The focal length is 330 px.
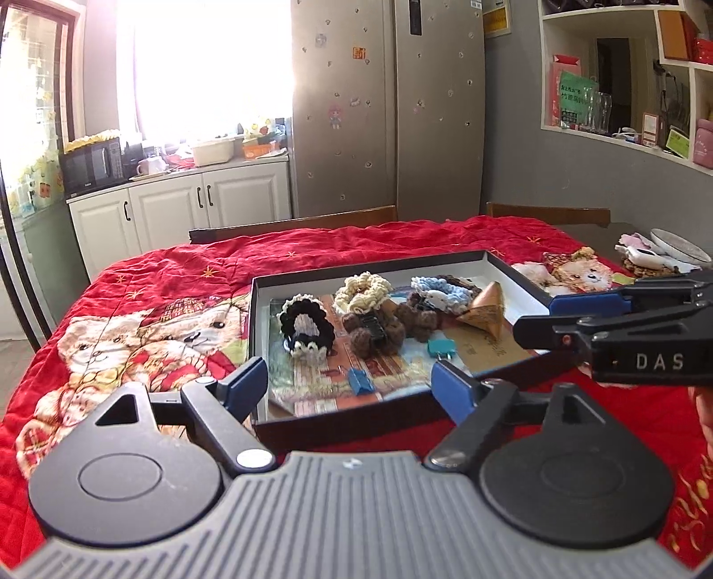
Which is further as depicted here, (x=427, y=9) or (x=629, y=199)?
(x=427, y=9)

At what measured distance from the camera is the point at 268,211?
170.7cm

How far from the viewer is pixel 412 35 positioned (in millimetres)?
1123

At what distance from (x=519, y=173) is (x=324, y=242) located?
1191mm

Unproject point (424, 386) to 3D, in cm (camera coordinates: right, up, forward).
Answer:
(6.2, -8.8, 26.9)

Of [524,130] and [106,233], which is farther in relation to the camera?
[106,233]

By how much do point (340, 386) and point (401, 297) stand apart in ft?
0.514

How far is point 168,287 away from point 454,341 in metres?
0.390

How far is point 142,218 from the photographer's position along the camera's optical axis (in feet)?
5.038

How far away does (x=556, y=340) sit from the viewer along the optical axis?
0.471ft

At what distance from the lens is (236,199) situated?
1640mm

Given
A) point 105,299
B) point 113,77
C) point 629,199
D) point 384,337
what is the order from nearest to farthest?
point 384,337 → point 105,299 → point 629,199 → point 113,77

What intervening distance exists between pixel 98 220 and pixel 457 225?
73.56 inches

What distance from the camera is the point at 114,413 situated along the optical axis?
0.073m

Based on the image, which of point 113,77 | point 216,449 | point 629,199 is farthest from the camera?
point 113,77

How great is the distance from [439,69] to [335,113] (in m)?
0.523

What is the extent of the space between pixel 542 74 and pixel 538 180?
0.476 metres

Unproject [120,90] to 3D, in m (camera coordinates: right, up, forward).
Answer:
(-1.470, 1.217, 1.444)

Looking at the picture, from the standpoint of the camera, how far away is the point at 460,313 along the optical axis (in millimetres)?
338

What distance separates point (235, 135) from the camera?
1.675 metres

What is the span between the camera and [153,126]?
5.602 ft

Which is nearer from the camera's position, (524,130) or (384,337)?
(384,337)

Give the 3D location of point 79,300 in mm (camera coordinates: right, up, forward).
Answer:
(-436, -29, 395)
